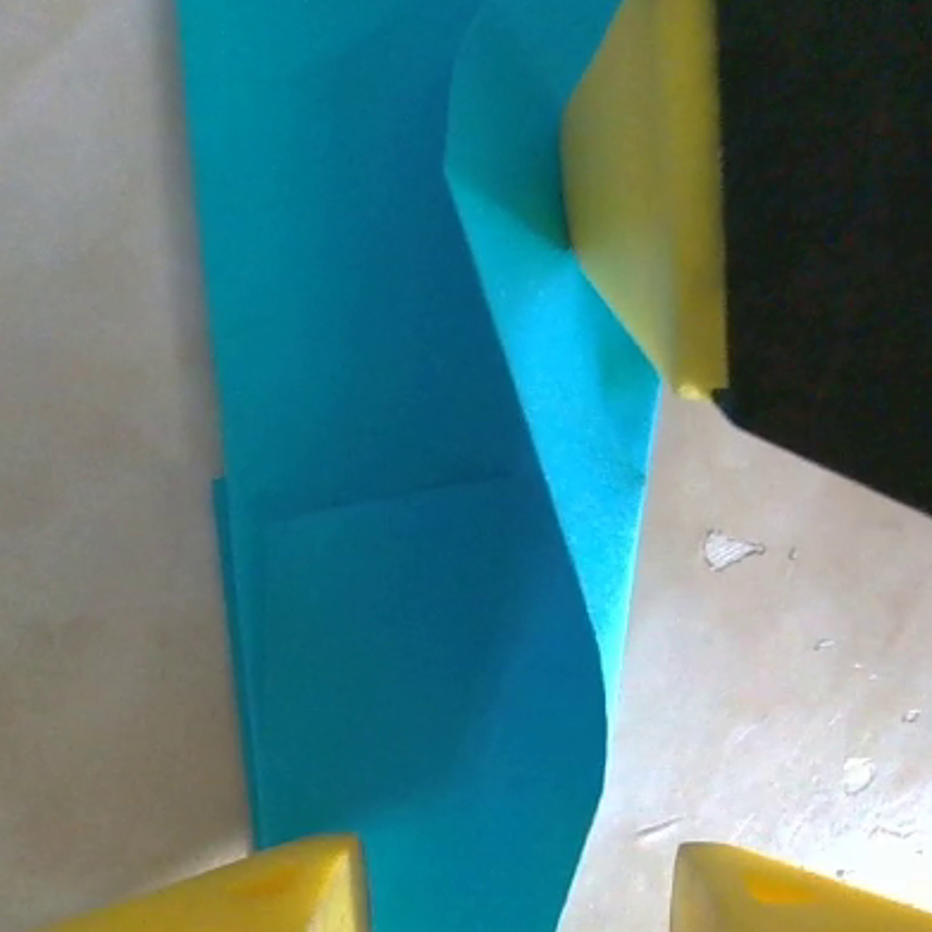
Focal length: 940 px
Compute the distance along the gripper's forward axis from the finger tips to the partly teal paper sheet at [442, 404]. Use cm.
Close to 3.1 cm.
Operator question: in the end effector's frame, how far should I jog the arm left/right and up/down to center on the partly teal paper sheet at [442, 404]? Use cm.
Move the gripper 0.9 cm left and 4.0 cm up.
